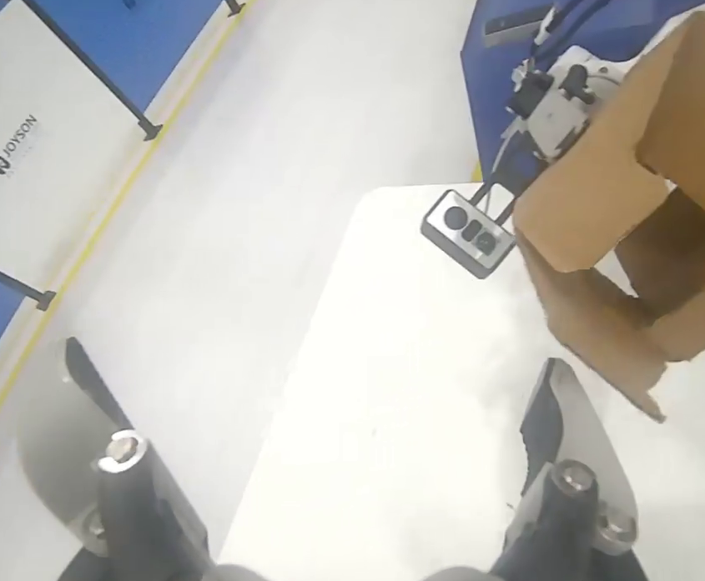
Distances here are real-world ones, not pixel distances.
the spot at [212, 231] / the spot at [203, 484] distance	133.5 cm
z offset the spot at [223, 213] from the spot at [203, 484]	81.9 cm
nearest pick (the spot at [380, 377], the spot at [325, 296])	The spot at [380, 377]
